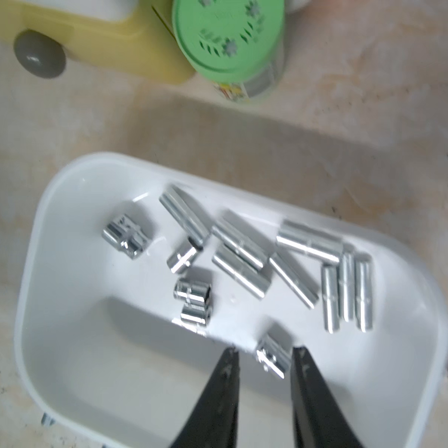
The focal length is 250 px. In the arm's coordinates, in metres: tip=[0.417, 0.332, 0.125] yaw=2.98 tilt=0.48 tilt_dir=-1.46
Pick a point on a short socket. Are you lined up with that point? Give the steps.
Short socket: at (272, 358)
Spot straight below the gripper: (275, 287)
Error right in the image ~ -0.002 m
Error up in the image ~ -0.055 m
Image right, in the arm's axes = (cos(yaw), sin(yaw)) = (cos(2.98), sin(2.98)) = (-0.987, 0.161)
Image up, in the arm's axes = (-sin(yaw), cos(yaw)) = (-0.161, -0.987)
Move = error right * image right + error up * image up = -0.002 * (-0.987, 0.161) + (-0.055) * (-0.161, -0.987) = (0.011, 0.054) m
Goal = tip + move = (0.417, 0.332) + (0.011, 0.054) = (0.428, 0.386) m
Length of the move = sqrt(0.011**2 + 0.054**2) = 0.055 m
Lined up (within 0.02 m)? 0.055 >= 0.02, so no
